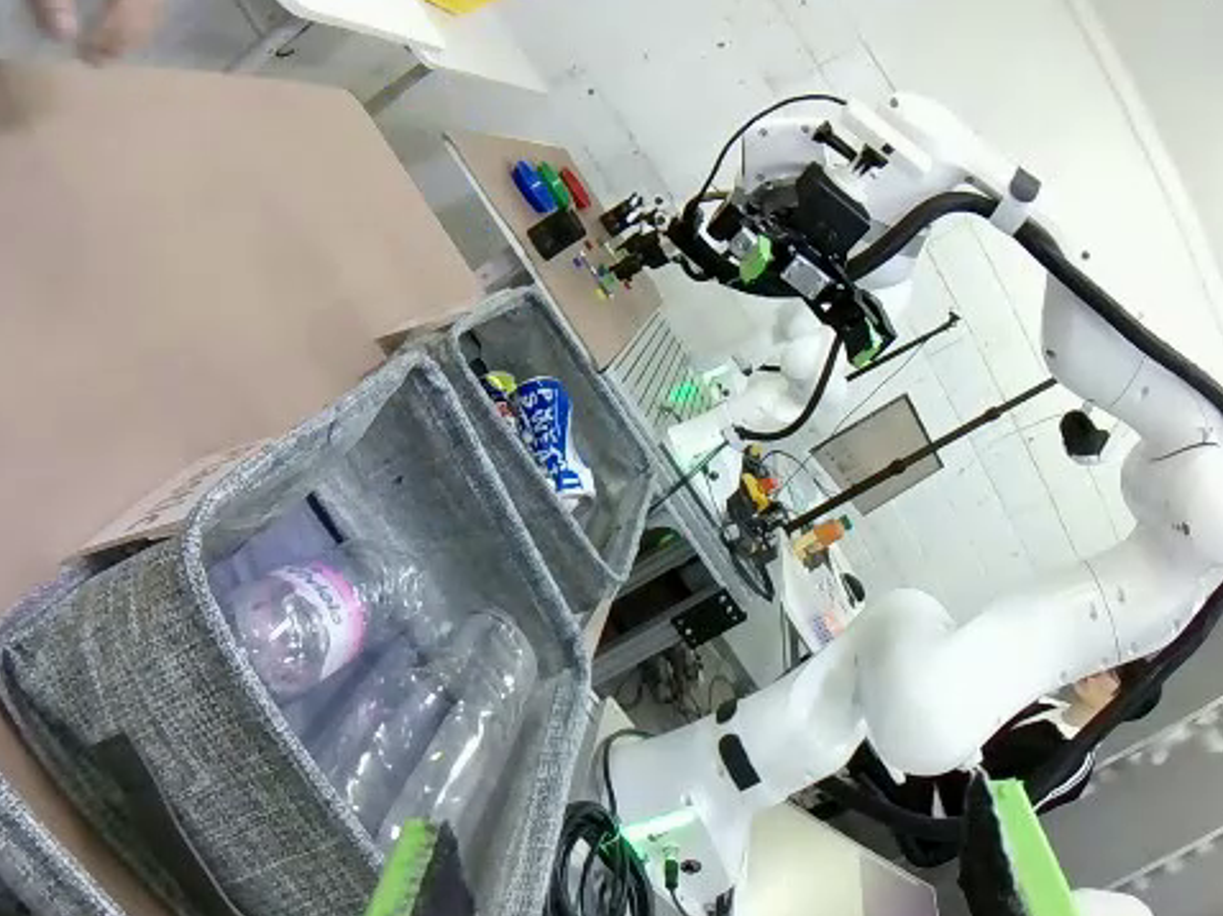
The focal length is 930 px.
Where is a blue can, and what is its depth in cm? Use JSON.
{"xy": [543, 395], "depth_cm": 78.5}
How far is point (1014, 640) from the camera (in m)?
0.813
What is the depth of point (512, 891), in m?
0.390
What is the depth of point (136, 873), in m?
0.304
